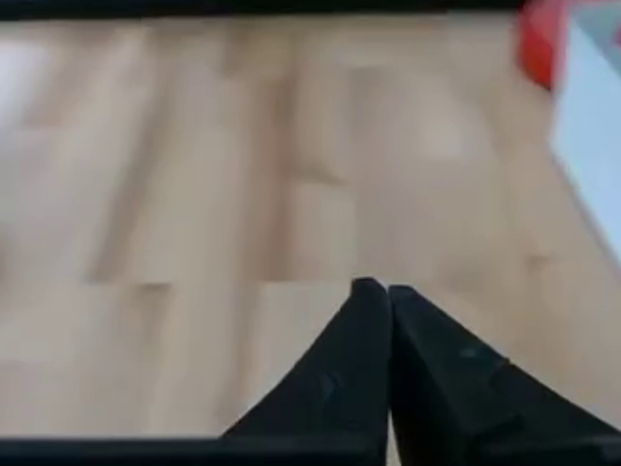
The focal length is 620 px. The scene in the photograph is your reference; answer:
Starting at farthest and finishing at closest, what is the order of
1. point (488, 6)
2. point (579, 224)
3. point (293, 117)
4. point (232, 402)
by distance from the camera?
point (488, 6) > point (293, 117) > point (579, 224) > point (232, 402)

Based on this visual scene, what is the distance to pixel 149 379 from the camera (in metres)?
0.268

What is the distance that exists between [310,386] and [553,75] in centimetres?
37.9

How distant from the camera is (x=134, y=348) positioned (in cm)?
27.9

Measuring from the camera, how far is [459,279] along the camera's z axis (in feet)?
0.983

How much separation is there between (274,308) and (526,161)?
17.5 centimetres

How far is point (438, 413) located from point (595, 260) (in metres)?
0.266

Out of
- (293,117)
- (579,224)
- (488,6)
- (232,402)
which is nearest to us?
(232,402)

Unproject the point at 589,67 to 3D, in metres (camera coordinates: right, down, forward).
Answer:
(0.141, -0.084, 0.304)

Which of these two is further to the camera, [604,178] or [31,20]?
[31,20]

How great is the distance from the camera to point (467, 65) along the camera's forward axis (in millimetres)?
428

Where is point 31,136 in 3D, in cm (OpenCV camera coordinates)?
(-17.5, -6.1, 39.0)

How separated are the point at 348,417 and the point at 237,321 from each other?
0.744 ft

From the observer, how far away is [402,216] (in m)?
0.329

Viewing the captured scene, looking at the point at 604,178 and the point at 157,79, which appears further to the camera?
the point at 157,79

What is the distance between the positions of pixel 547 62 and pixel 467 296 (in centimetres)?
19.3

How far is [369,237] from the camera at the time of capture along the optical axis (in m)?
0.318

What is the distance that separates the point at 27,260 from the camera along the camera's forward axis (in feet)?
1.044

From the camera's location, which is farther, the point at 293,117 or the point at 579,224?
the point at 293,117

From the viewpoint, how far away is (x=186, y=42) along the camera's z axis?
1.521 feet

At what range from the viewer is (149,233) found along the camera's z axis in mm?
327

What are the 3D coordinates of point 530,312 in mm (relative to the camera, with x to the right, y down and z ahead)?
(102, 36, 285)

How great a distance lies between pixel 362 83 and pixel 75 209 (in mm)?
201
